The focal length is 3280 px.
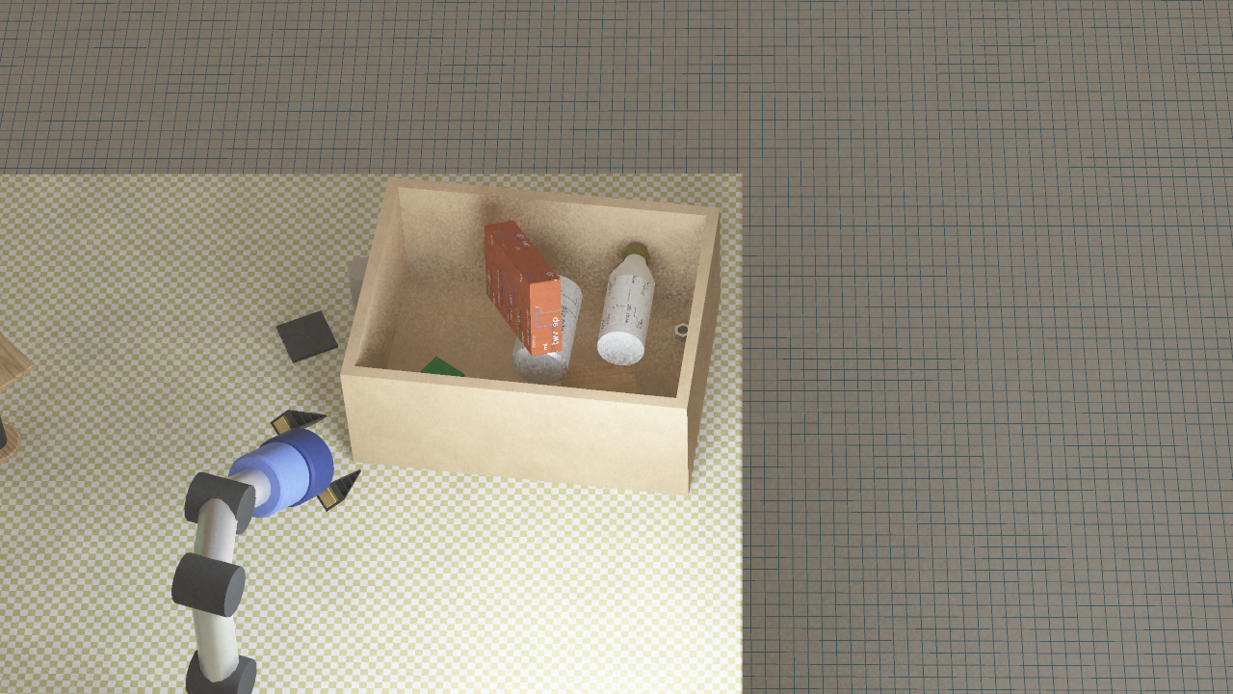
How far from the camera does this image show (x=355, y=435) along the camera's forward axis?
151.39 inches

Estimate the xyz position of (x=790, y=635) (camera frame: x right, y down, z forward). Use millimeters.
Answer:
(236, 391, 4447)

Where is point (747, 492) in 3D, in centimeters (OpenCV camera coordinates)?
(18.3, 20.3, 459.5)

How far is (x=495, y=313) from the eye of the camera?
4.017m

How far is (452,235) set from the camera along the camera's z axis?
3.985m

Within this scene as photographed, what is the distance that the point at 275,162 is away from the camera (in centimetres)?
499.7

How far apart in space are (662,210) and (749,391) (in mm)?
853

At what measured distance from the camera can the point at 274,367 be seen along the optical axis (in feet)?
13.055

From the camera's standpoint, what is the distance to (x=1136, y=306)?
4.778m

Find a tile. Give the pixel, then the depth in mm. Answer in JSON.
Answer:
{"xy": [306, 336], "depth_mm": 4000}

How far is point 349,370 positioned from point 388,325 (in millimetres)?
205

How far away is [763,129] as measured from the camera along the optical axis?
5010mm

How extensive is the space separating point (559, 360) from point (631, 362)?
0.311 feet

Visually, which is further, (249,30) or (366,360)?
(249,30)

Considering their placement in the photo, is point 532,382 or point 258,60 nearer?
point 532,382

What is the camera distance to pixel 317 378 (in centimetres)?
396.7

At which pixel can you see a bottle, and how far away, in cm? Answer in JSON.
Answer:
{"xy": [627, 309], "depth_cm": 383.6}

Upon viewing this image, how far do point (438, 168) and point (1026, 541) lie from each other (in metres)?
1.091
